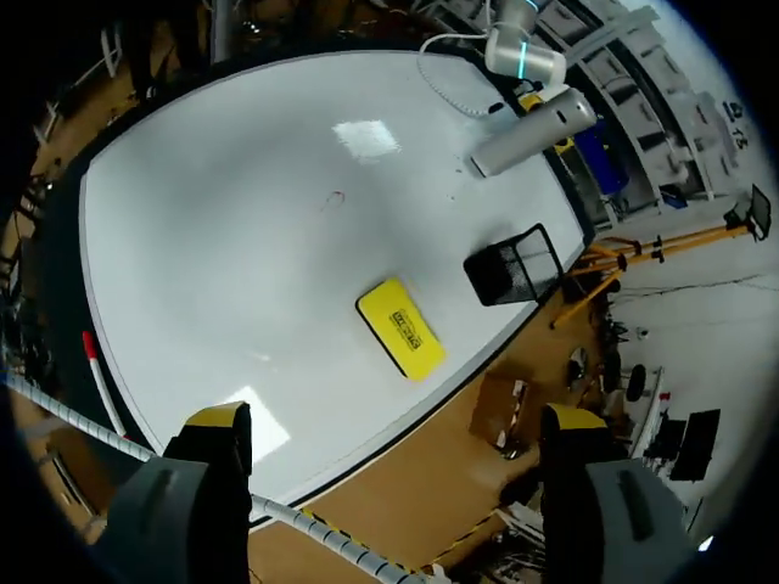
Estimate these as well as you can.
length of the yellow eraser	4.4 in
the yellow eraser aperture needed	2.0 in
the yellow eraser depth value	10.4 in
